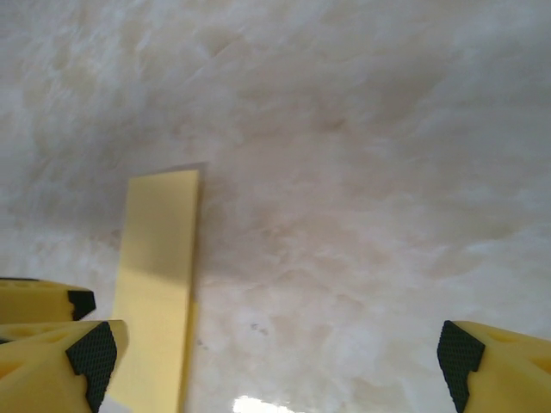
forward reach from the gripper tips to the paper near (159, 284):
17 cm
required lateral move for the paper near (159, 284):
left
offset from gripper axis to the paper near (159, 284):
10 cm left, 11 cm down
